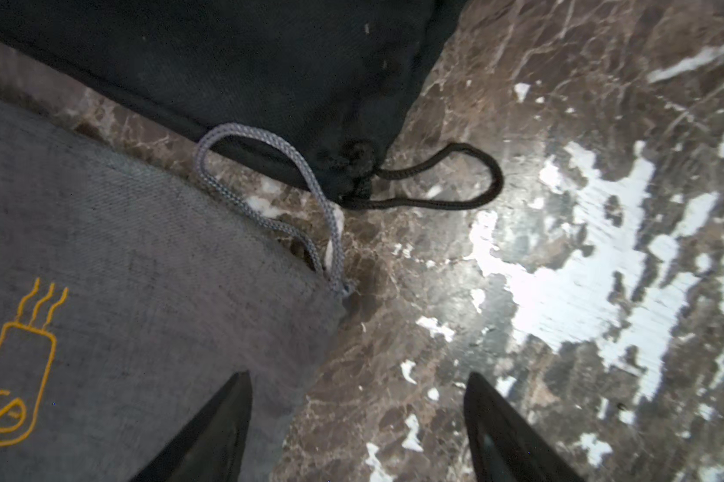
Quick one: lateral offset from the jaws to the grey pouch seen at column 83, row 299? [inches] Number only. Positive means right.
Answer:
-4.2
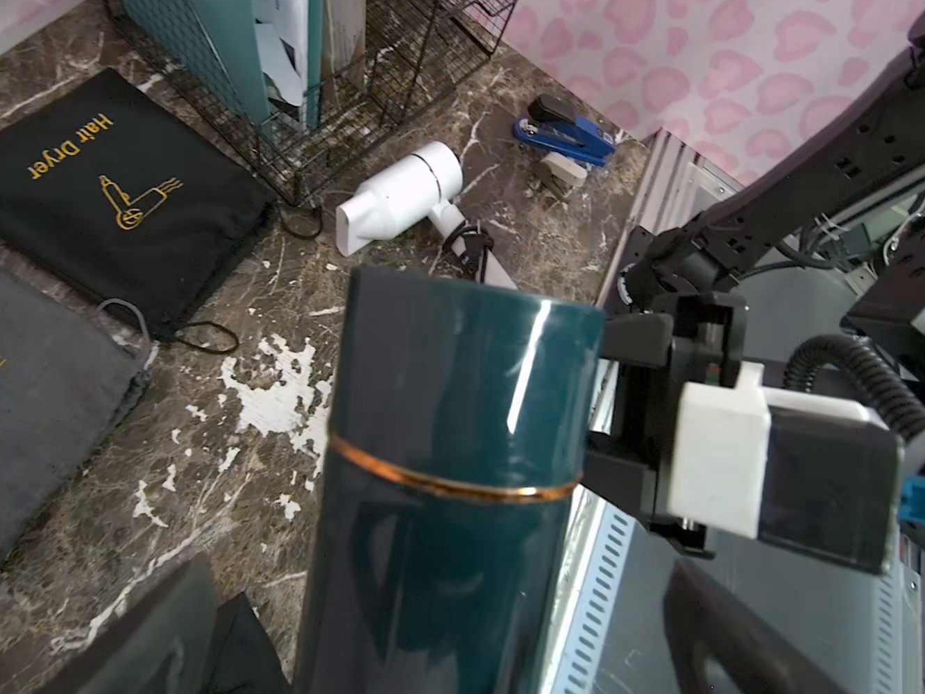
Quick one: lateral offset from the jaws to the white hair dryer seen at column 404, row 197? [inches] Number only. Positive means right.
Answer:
-1.3
